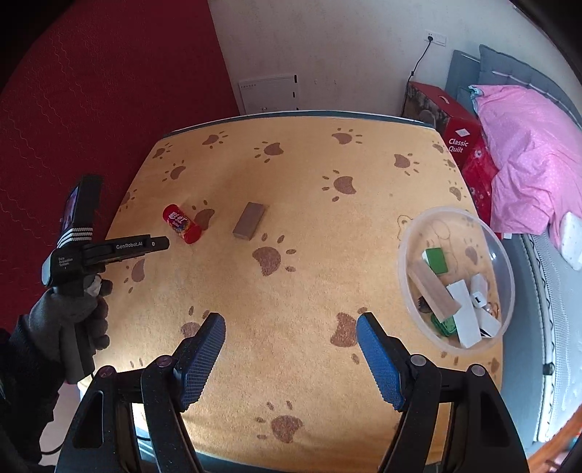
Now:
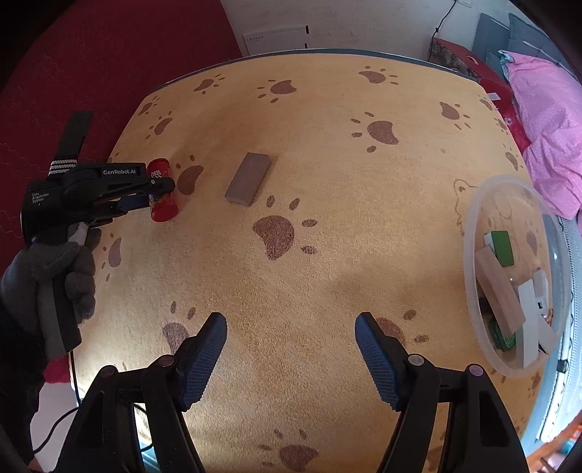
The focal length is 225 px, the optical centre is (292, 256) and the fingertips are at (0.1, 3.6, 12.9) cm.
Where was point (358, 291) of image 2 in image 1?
[324, 296]
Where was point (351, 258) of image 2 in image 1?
[319, 274]
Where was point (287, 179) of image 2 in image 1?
[276, 222]
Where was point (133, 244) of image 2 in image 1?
[157, 265]
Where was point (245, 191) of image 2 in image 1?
[247, 230]
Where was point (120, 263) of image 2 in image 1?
[143, 278]
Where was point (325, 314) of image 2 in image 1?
[302, 311]
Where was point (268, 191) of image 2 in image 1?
[262, 230]
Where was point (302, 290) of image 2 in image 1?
[286, 296]
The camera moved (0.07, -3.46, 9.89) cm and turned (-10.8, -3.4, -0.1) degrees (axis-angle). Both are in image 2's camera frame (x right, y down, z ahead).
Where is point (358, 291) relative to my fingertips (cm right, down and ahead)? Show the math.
In image 1: (324, 296)
Lens distortion: small
Without the rotation = (324, 296) rotated by (10.8, 3.4, 0.1) degrees = (337, 253)
Shift in y = 253 − 291 = -38 px
Pixels from centre = 253 − 256 = -3 px
Depth = (focal length × move down − pixels from centre × move ahead) / shift = (225 × (-3.46) − (-3) × 9.89) / (-38) = (-778.5 − (-29.67)) / (-38) = -748.83 / (-38) = 19.7 cm
Right of the camera ≈ 6.0 cm
Down from the camera ≈ 3.2 cm
From the fingertips = (right, down, depth) − fingertips = (6.0, 3.2, 19.7) − (0.1, 3.6, 12.9) = (5.9, -0.4, 6.8) cm
Would the fingertips close on that exact spot? no
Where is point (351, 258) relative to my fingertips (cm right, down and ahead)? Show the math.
In image 1: (319, 274)
Lens distortion: small
Without the rotation = (319, 274) rotated by (10.8, 3.4, 0.1) degrees = (333, 231)
Shift in y = 231 − 258 = -27 px
Pixels from centre = 231 − 256 = -25 px
Depth = (focal length × move down − pixels from centre × move ahead) / shift = (225 × (-3.46) − (-25) × 9.89) / (-27) = (-778.5 − (-247.25)) / (-27) = -531.25 / (-27) = 19.7 cm
Right of the camera ≈ 5.3 cm
Down from the camera ≈ 0.1 cm
From the fingertips = (right, down, depth) − fingertips = (5.3, 0.1, 19.7) − (0.1, 3.6, 12.9) = (5.2, -3.5, 6.8) cm
Would the fingertips close on that exact spot? no
